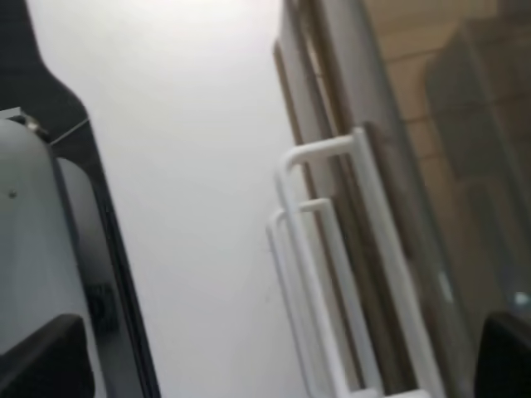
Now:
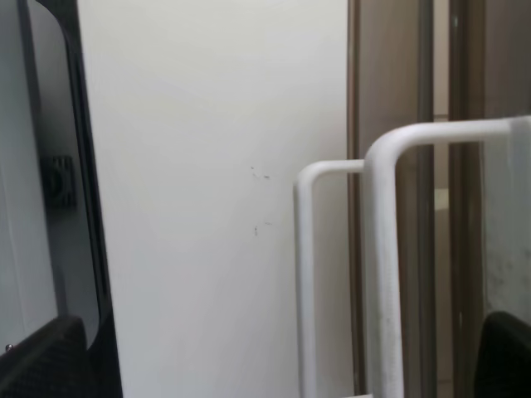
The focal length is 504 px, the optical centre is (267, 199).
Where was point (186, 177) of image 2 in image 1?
[193, 257]
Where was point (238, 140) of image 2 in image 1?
[230, 219]
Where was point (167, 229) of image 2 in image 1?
[185, 304]
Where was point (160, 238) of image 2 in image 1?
[180, 312]
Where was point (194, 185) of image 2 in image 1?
[201, 262]
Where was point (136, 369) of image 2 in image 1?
out of view
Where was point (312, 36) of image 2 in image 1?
[273, 129]
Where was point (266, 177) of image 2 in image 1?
[259, 244]
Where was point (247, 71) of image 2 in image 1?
[228, 165]
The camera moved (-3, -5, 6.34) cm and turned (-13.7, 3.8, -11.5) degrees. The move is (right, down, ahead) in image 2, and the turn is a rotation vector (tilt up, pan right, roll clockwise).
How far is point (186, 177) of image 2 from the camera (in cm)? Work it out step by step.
Match in image 1: (193, 257)
Lens distortion: small
With the camera's turn undone = (193, 257) rotated by (13.7, -3.8, 11.5) degrees = (160, 117)
Parallax in y = 117 - 177 = -60 px
Pixels from centre = 117 - 199 = -82 px
Depth = (focal length * move down - pixels from centre * move ahead) / parallax = (504 * (-5) - (-82) * 6.34) / (-60) = (-2520 - (-519.88)) / (-60) = -2000.12 / (-60) = 33.3 cm
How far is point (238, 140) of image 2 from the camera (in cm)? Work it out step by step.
Match in image 1: (230, 219)
Lens distortion: small
With the camera's turn undone = (230, 219) rotated by (13.7, -3.8, 11.5) degrees = (204, 86)
Parallax in y = 86 - 140 = -54 px
Pixels from centre = 86 - 199 = -113 px
Depth = (focal length * move down - pixels from centre * move ahead) / parallax = (504 * (-5) - (-113) * 6.34) / (-54) = (-2520 - (-716.42)) / (-54) = -1803.58 / (-54) = 33.4 cm
